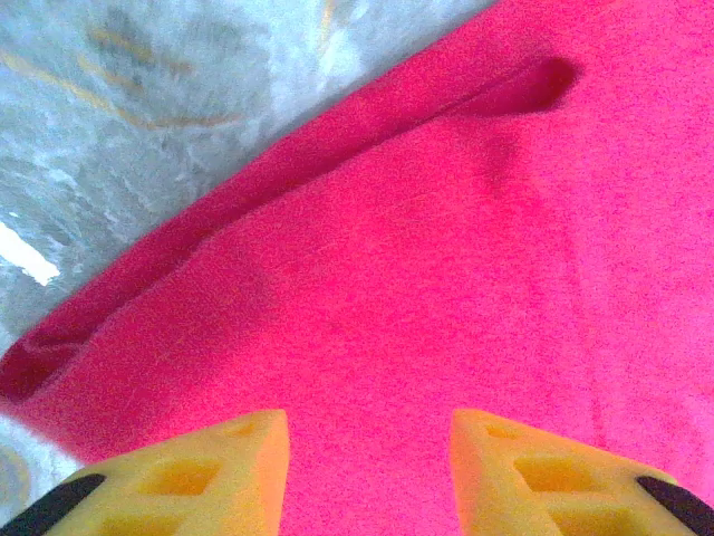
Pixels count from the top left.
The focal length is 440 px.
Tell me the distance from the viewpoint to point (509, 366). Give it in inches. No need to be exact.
Somewhere near 6 in.
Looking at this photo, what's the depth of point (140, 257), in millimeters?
95 mm.
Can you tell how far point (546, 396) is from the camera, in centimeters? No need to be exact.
The depth is 16 cm.
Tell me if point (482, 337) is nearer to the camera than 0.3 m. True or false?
True
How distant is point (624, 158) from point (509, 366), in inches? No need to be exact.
3 in
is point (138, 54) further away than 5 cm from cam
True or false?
True
